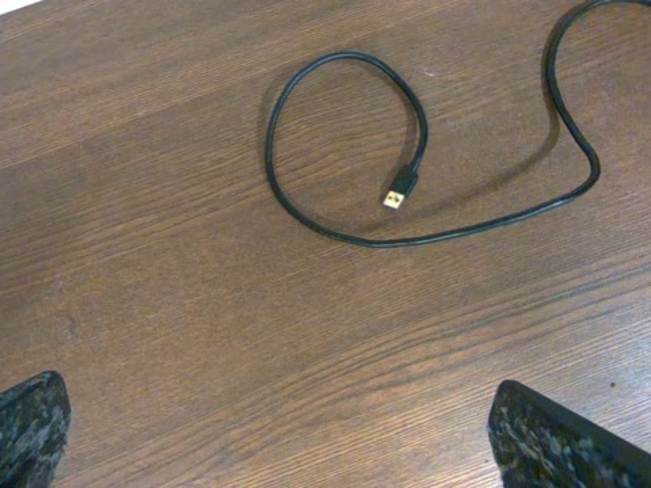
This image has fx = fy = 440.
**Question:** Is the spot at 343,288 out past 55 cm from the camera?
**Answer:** No

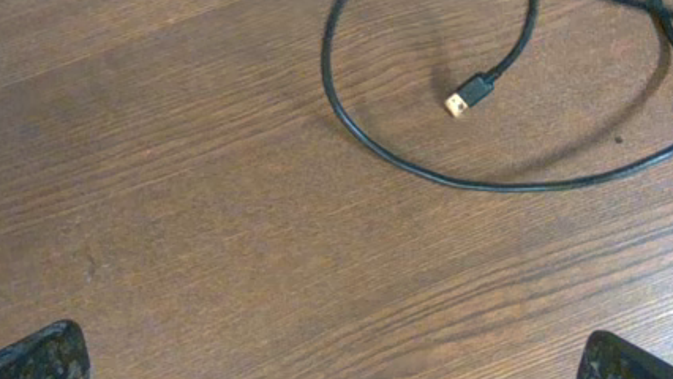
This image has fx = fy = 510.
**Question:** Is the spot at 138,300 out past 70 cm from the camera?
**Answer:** No

